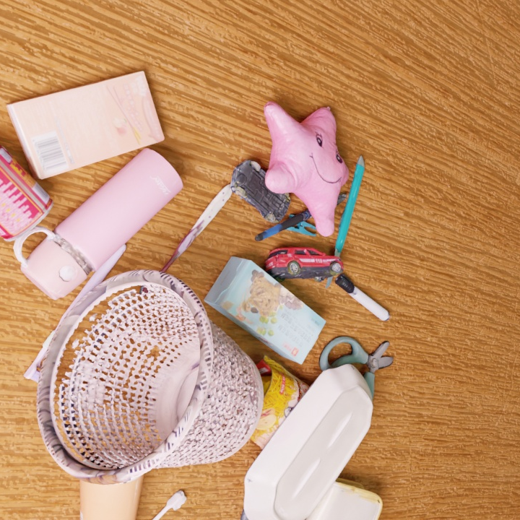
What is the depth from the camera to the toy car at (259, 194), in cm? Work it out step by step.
Edge pixels: (235, 167), (284, 216)
Actual span parallel to the image plane ≈ 9.4 cm
Apparent span = √((284 - 235)² + (216 - 167)²) = 69 px
Focal length ≈ 660 px
Depth = focal length × actual span / apparent span = 660 × 9.4 / 69 = 89.9 cm
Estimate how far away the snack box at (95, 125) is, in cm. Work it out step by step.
Edge pixels: (20, 143), (153, 103)
Actual span parallel to the image plane ≈ 15.8 cm
Apparent span = √((153 - 20)² + (143 - 103)²) = 139 px
Depth = focal length × actual span / apparent span = 660 × 15.8 / 139 = 75.0 cm
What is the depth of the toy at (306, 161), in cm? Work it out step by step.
Edge pixels: (320, 107), (323, 236)
Actual span parallel to the image plane ≈ 17.8 cm
Apparent span = √((323 - 320)² + (236 - 107)²) = 129 px
Depth = focal length × actual span / apparent span = 660 × 17.8 / 129 = 91.1 cm
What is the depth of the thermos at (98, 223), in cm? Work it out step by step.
Edge pixels: (27, 277), (177, 171)
Actual span parallel to the image plane ≈ 20.8 cm
Apparent span = √((177 - 27)² + (277 - 171)²) = 184 px
Depth = focal length × actual span / apparent span = 660 × 20.8 / 184 = 74.6 cm
